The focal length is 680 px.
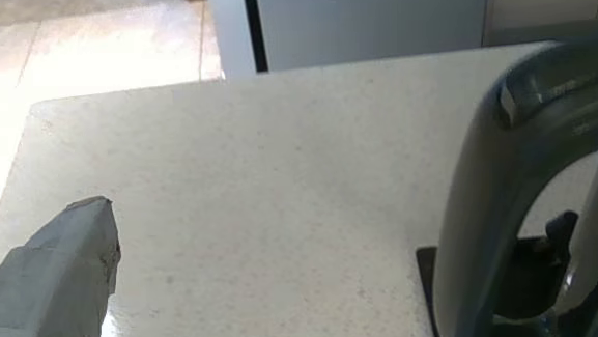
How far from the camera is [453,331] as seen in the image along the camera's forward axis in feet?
0.864

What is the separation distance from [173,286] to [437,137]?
24.2cm

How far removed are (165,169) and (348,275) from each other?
0.625 feet

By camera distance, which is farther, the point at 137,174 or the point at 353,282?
the point at 137,174

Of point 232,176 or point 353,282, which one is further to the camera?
point 232,176

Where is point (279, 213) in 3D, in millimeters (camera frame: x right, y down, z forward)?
(-16, 35, 509)

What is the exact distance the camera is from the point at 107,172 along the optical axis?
1.854 feet

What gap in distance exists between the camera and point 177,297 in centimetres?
46.0

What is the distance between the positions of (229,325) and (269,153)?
16.8 cm

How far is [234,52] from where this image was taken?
1.917m

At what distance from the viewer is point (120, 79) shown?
2465 millimetres

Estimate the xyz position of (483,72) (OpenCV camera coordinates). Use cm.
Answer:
(16.3, -8.4, 61.2)

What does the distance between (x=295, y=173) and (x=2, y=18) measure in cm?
280.0

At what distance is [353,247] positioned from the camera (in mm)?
476

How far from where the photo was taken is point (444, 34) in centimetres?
190.3

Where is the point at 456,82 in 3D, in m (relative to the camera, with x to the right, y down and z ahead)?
(0.137, -0.073, 0.603)

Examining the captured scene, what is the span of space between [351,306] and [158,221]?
0.557 ft

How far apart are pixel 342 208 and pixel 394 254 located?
59 millimetres

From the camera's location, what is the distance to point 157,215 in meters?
0.521

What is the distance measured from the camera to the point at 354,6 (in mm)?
1845
